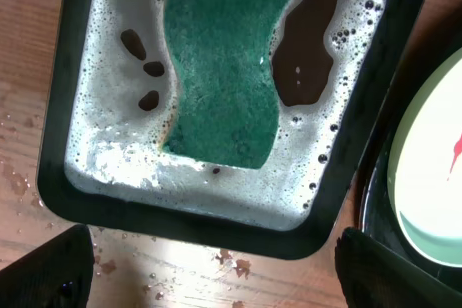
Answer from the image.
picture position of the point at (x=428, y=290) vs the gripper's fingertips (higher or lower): lower
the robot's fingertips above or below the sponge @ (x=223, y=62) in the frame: below
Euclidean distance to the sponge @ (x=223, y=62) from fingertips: 5 inches
